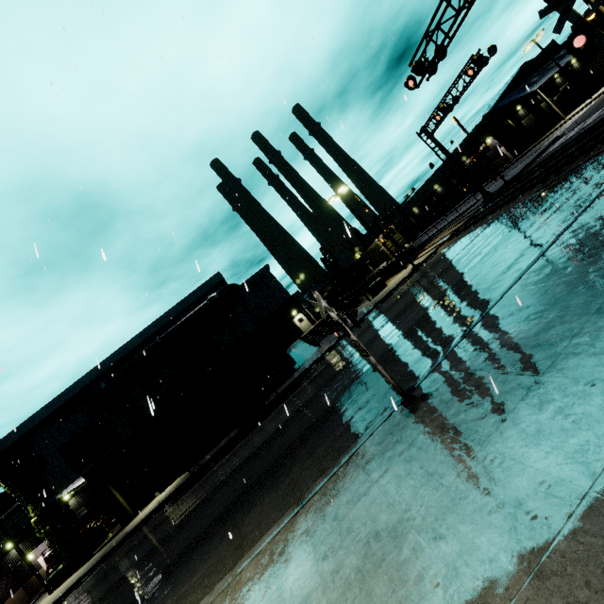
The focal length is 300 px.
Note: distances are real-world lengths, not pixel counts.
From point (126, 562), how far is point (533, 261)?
19.4 metres

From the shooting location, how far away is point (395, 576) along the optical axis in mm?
3064

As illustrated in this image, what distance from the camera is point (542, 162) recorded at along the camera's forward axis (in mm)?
21094

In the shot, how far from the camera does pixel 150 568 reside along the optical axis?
33.7ft

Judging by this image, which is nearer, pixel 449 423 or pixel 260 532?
pixel 449 423

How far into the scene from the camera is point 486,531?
2.77 meters

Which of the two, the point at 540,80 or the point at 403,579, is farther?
the point at 540,80

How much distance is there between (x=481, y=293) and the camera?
888cm

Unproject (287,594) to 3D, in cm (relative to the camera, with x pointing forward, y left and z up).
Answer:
(399, 19, -386)

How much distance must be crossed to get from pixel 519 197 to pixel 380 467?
18109mm

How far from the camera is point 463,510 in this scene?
3123 mm

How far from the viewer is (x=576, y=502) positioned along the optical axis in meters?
2.44

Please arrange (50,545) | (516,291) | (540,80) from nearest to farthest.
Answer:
(516,291), (50,545), (540,80)

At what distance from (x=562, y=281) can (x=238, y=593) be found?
302 inches

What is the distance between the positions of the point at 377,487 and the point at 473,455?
5.04 ft

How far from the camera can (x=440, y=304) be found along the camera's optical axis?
36.7ft

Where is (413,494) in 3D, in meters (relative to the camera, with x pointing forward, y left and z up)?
(3.82, -1.42, -2.43)

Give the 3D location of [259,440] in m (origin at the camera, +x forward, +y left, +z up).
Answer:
(14.59, 2.08, -6.68)

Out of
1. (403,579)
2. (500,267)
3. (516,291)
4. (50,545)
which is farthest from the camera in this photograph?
(50,545)

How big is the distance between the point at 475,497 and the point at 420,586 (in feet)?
3.24

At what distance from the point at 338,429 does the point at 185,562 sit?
18.5 ft

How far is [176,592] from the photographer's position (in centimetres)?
723
